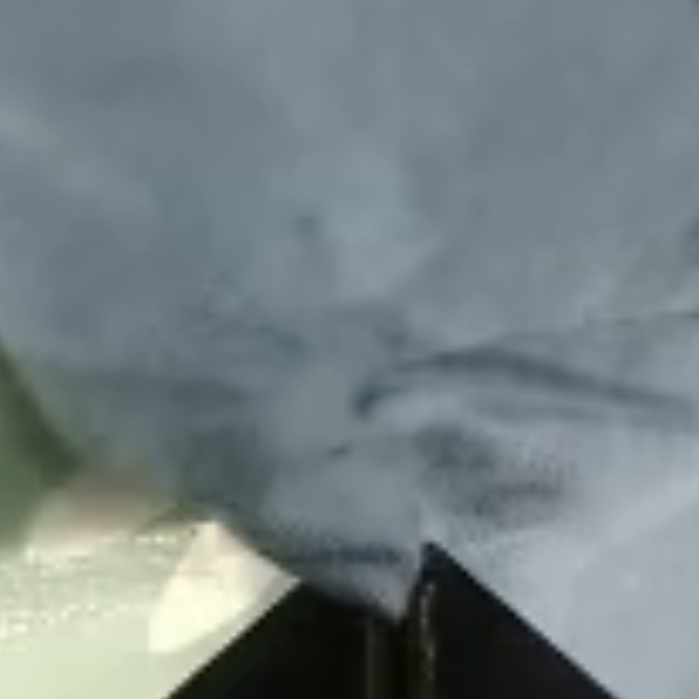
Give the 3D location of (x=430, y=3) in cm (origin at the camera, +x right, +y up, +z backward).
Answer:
(0.7, 3.1, -14.5)

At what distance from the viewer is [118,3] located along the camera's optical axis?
0.420 feet

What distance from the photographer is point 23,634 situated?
0.539 feet

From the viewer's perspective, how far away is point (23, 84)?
0.13 m

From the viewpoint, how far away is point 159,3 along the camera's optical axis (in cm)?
13.0

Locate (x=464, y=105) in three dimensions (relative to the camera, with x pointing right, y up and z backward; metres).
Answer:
(0.011, 0.023, -0.155)

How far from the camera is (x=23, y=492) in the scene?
0.502ft

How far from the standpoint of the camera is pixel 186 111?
0.14 metres

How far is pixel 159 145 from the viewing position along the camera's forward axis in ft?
0.46

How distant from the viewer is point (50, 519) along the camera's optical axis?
157 millimetres

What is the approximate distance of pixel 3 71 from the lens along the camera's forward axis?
12.6 cm

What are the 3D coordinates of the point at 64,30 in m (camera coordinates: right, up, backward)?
(-0.022, 0.025, -0.127)
